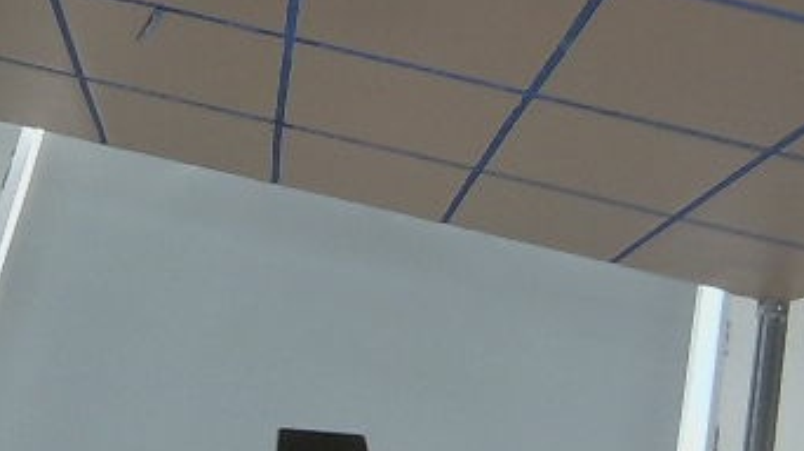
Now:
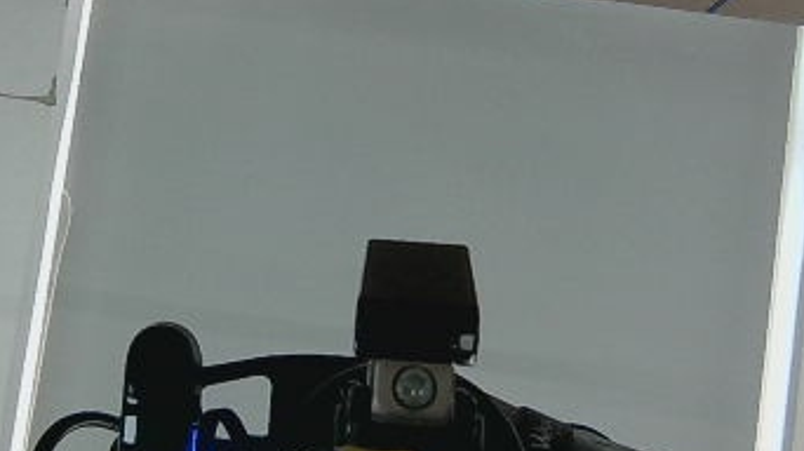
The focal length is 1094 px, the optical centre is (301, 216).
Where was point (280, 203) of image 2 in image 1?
[191, 402]
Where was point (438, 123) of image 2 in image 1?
[354, 338]
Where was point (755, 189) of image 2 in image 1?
[654, 433]
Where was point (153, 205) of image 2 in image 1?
[63, 392]
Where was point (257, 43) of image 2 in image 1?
[186, 242]
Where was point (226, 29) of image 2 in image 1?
[158, 225]
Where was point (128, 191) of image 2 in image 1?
[38, 375]
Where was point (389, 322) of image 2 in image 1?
moved
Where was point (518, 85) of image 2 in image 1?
[434, 309]
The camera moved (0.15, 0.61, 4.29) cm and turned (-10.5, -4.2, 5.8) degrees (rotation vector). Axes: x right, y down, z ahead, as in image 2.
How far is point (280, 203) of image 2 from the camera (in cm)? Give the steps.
In image 1: (191, 402)
Lens distortion: small
With the camera's turn undone = (191, 402) rotated by (10.5, 4.2, -5.8) degrees = (282, 206)
Parallax in y = 206 − 203 = 3 px, too small to triangulate
Depth by eye ≈ 250.7 cm
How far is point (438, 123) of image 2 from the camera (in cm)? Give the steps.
In image 1: (354, 338)
Lens distortion: small
With the camera's turn undone = (354, 338) rotated by (10.5, 4.2, -5.8) degrees = (437, 127)
Parallax in y = 127 − 123 = 4 px, too small to triangulate
Depth by eye ≈ 248.9 cm
